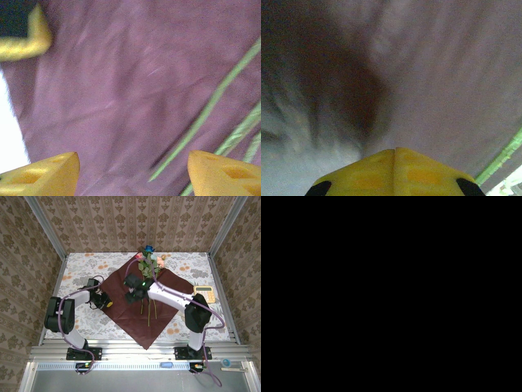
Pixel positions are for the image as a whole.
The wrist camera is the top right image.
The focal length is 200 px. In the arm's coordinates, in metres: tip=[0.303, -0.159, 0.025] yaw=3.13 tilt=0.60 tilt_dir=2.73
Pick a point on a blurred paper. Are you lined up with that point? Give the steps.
Blurred paper: pixel (469, 64)
Where the gripper would land if it went straight down: (377, 135)
Error right in the image ≈ 0.060 m
Error up in the image ≈ 0.024 m
Image right, in the arm's axes = (cos(yaw), sin(yaw)) = (cos(3.13), sin(3.13)) = (-1.000, 0.012)
Image up, in the arm's axes = (-sin(yaw), cos(yaw)) = (-0.012, -1.000)
Move = error right × image right + error up × image up = 0.060 × (-1.000, 0.012) + 0.024 × (-0.012, -1.000) = (-0.060, -0.023) m
Target = tip + move = (0.303, -0.159) + (-0.060, -0.023) = (0.243, -0.182) m
Length of the move = √((-0.060)² + (-0.023)²) = 0.064 m
Lined up (within 0.02 m)? 0.064 ≥ 0.02, so no
